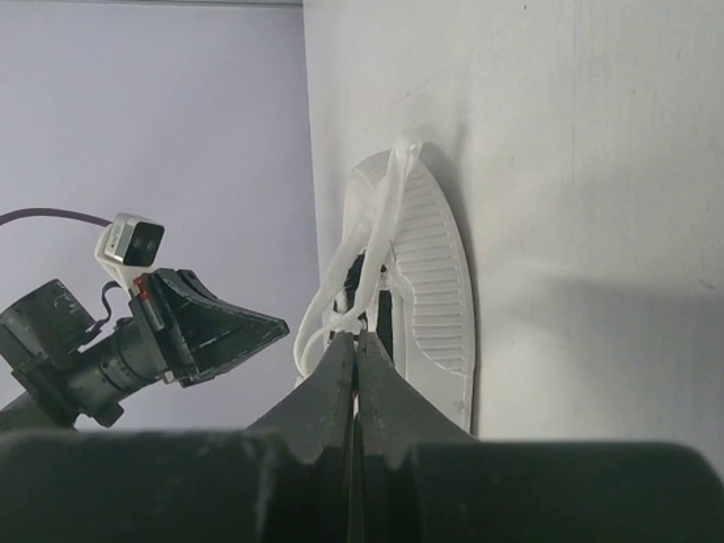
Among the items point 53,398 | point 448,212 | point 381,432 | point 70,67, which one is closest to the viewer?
point 381,432

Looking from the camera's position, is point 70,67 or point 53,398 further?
point 70,67

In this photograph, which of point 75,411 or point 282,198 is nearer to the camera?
point 75,411

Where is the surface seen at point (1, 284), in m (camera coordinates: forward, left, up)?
(0.702, 0.500, -0.018)

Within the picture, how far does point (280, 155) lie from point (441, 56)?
1.869 feet

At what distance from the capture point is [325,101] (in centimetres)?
55.6

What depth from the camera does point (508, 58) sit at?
6.81 inches

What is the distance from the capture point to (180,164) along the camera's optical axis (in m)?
0.739

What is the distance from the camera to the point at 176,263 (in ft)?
2.479

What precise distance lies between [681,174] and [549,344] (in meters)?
0.069

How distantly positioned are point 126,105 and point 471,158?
656 millimetres

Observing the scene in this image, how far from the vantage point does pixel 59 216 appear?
0.706 metres

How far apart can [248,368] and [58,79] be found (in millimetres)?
485

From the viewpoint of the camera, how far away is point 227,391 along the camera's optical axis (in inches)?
31.52

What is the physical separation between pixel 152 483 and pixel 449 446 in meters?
0.019

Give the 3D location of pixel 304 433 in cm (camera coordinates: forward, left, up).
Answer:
(7.6, 0.9, -2.4)

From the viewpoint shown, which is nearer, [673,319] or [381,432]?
[381,432]

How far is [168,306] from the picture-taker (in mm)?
422

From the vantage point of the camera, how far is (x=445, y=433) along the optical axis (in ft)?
0.254

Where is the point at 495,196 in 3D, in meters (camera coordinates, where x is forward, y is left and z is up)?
(0.188, -0.049, 0.027)

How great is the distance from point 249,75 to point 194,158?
145mm

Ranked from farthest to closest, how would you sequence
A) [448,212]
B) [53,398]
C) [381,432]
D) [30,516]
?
[53,398] → [448,212] → [381,432] → [30,516]

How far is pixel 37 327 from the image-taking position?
0.425 metres
